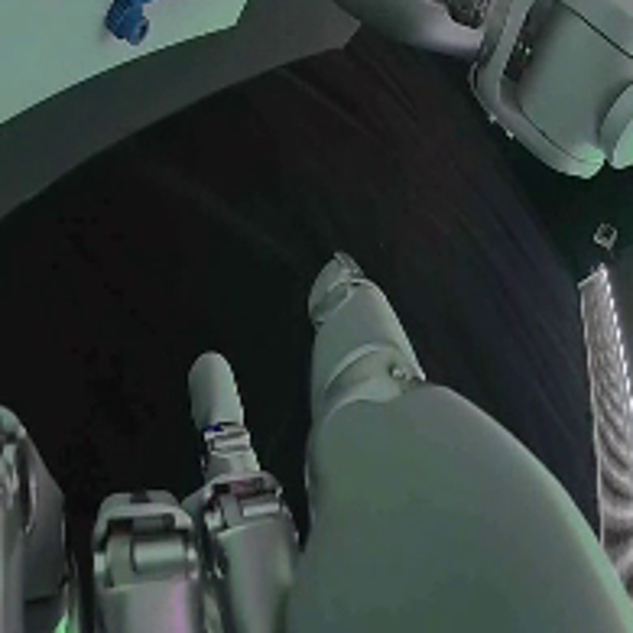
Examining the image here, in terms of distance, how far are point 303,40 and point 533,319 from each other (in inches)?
58.49

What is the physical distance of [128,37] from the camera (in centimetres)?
24.3

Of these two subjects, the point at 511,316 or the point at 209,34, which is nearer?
the point at 209,34

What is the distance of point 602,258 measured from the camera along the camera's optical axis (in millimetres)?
2585

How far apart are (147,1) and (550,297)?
221.6 centimetres

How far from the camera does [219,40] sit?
0.398 m

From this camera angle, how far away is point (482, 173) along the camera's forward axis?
2.109m

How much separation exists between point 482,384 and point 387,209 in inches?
18.41

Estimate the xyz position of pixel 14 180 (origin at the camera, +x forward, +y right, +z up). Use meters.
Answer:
(0.264, -0.205, 0.085)

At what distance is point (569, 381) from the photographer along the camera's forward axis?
5.721 ft

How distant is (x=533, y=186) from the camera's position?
8.666 feet

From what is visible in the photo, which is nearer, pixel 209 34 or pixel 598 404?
pixel 209 34

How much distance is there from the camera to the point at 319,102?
1.237 m

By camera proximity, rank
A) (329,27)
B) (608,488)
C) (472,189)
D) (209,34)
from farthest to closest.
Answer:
(472,189) > (608,488) > (329,27) > (209,34)

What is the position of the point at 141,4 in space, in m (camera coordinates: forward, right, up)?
(0.241, -0.104, 0.156)

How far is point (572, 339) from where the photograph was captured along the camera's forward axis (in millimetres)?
2059

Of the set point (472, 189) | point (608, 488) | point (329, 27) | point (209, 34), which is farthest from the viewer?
point (472, 189)

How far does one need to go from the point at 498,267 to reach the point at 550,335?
0.401m

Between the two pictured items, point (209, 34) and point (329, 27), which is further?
point (329, 27)

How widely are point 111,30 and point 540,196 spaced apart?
2910mm

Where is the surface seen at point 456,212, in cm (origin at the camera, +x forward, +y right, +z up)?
(159.7, 51.2, 32.4)

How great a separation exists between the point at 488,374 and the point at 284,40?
94.5 cm

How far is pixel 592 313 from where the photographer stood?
2.363 metres
